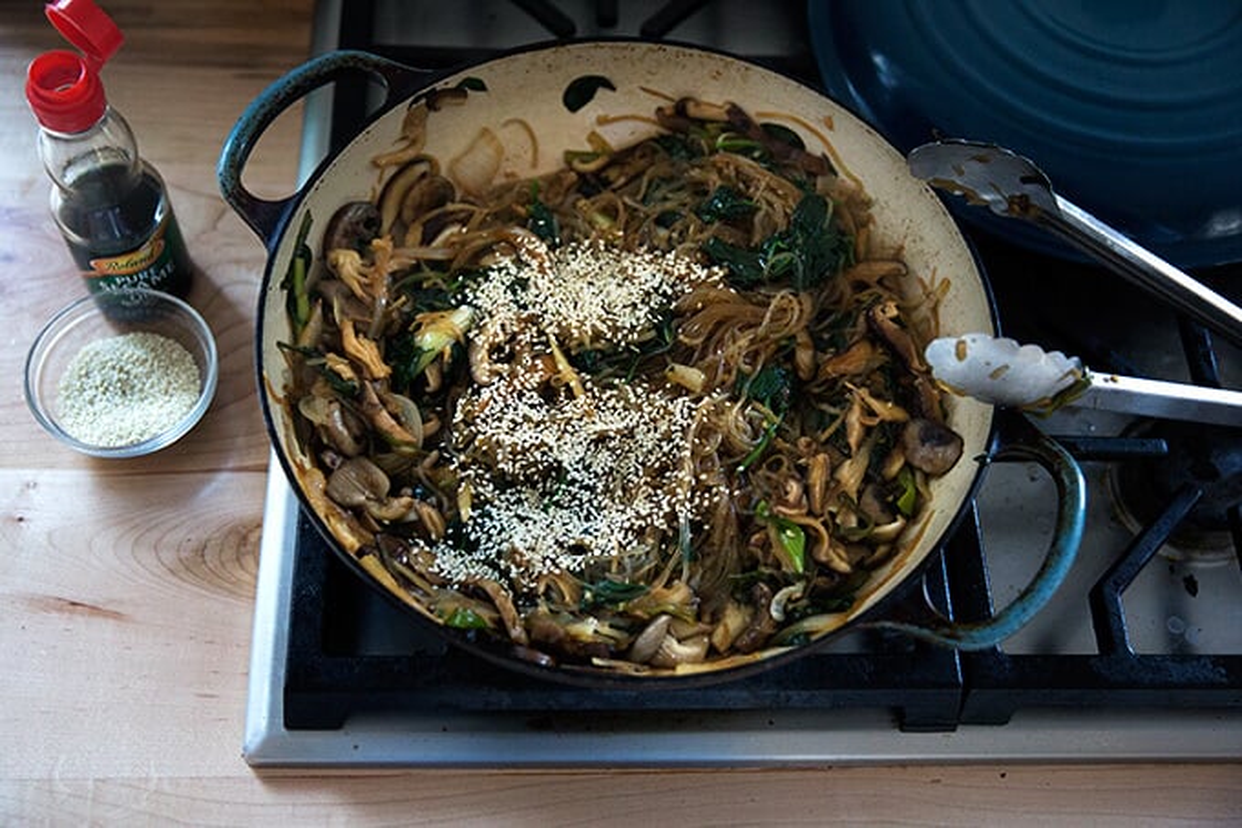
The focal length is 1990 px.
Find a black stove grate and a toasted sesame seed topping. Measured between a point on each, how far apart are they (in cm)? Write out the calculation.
Black stove grate: at (461, 680), depth ≈ 83.4 cm
Toasted sesame seed topping: at (565, 434), depth ≈ 86.3 cm
Gap in the image plane ≈ 11.2 cm
Depth gap = 86.3 − 83.4 = 2.9 cm
Distance = √(gap in the image plane² + depth gap²) = √(11.2² + 2.9²) = 11.6 cm
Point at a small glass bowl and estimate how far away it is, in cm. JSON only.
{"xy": [117, 324], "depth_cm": 94.5}
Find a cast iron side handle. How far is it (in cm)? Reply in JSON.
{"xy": [1052, 562], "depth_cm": 77.6}
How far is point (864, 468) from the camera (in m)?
0.87
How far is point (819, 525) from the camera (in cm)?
84.6
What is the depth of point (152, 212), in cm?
91.2
